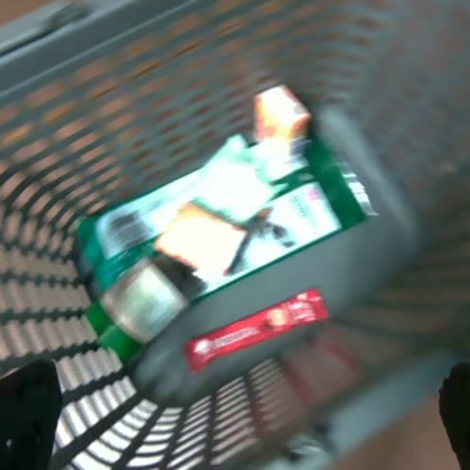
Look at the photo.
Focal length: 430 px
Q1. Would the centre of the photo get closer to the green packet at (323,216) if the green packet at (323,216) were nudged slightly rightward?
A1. No

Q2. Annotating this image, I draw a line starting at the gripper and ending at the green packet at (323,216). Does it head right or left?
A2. Right

